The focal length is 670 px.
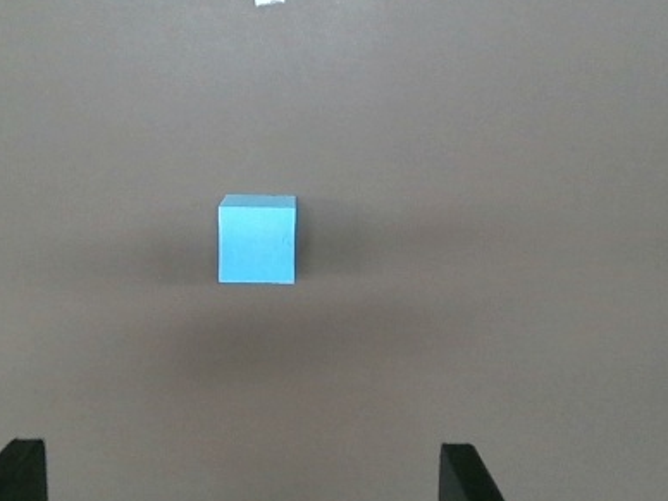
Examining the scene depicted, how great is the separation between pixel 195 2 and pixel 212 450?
1.319ft

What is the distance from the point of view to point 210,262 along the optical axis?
58.3cm

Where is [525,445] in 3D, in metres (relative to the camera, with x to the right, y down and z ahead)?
(0.177, 0.180, 0.647)

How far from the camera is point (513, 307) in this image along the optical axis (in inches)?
24.04

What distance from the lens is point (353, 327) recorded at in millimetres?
607

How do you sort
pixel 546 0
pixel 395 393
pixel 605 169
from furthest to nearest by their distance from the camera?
pixel 395 393
pixel 605 169
pixel 546 0

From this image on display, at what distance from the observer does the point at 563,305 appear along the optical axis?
0.613 m

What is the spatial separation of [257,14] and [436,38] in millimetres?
149

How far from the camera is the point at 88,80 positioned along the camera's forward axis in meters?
0.536

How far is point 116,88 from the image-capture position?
0.539 meters

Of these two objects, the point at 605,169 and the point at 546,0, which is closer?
the point at 546,0

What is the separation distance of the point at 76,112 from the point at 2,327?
0.208 metres

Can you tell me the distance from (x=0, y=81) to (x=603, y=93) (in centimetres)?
50.6

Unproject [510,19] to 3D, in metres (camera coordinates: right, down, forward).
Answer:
(0.144, -0.190, 0.545)

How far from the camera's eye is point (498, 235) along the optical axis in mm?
593

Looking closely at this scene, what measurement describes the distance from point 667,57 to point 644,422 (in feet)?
1.085

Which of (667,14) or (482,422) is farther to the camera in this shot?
(482,422)

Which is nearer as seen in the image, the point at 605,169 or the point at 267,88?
the point at 267,88

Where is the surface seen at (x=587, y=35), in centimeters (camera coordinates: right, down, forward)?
(20.9, -17.8, 55.3)

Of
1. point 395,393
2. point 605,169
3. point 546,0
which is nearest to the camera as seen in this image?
point 546,0

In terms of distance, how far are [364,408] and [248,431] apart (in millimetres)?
109

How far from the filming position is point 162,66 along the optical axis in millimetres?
537

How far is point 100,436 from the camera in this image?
0.620 meters
